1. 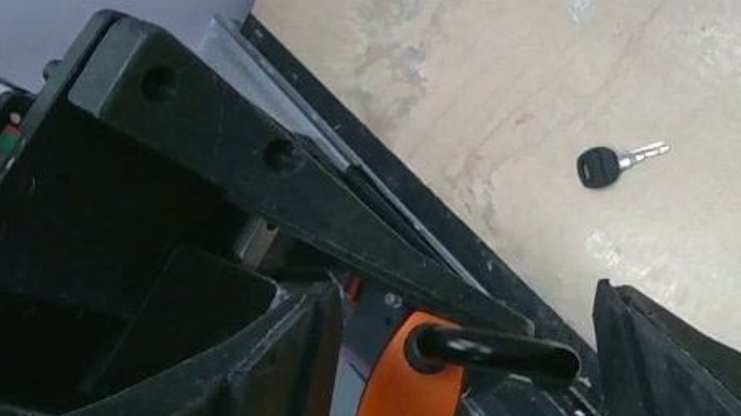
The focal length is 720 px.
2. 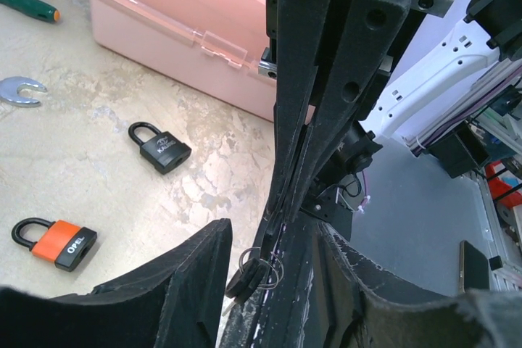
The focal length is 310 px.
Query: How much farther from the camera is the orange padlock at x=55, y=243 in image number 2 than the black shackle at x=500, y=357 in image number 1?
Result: 173 mm.
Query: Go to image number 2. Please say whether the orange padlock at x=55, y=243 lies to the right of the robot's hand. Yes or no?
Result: No.
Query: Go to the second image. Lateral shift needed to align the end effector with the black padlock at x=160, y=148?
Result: Left by 171 mm.
